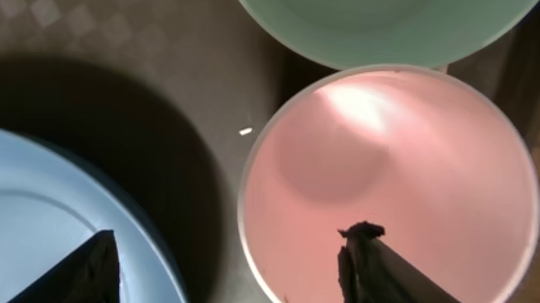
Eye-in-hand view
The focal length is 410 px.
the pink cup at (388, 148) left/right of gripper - Right.
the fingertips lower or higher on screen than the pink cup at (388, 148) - Lower.
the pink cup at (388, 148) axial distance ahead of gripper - 8.9 centimeters.
